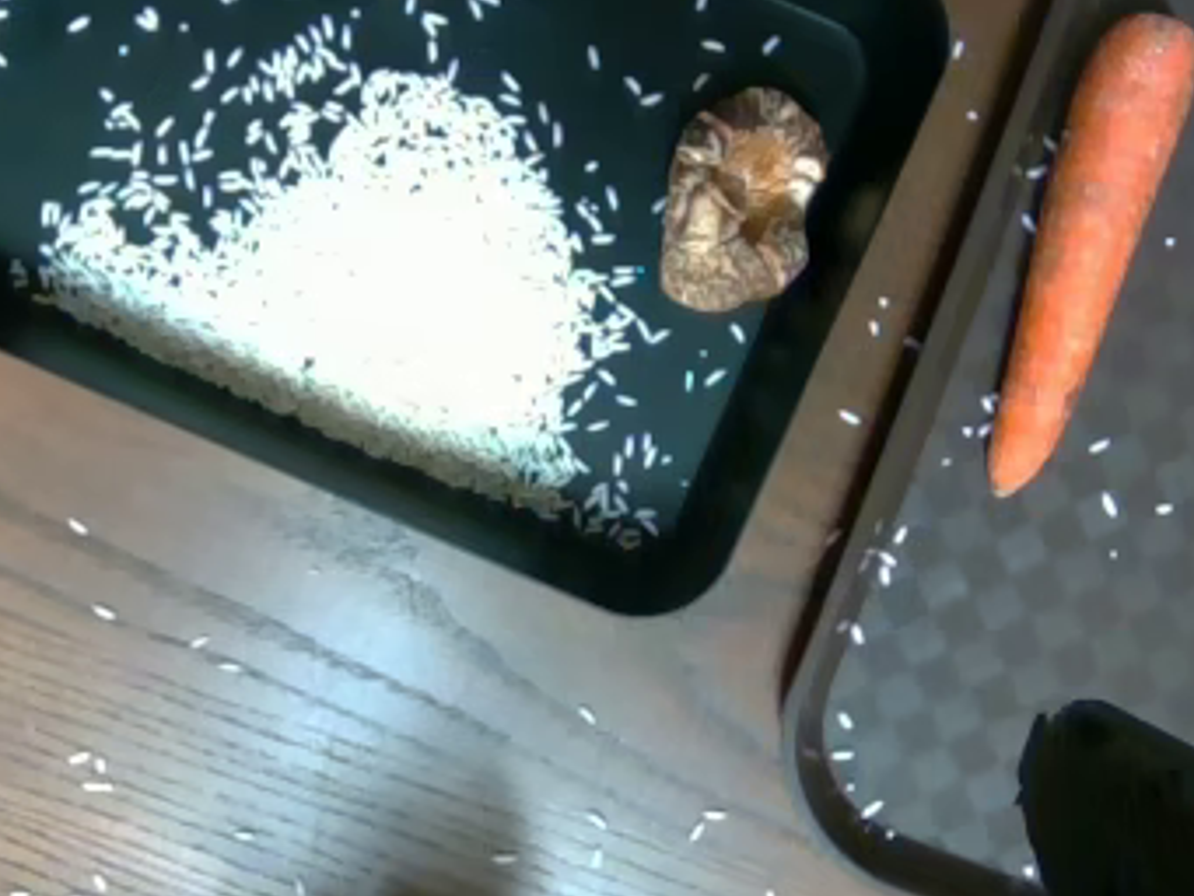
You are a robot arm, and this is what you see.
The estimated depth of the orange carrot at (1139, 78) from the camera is 300 millimetres.
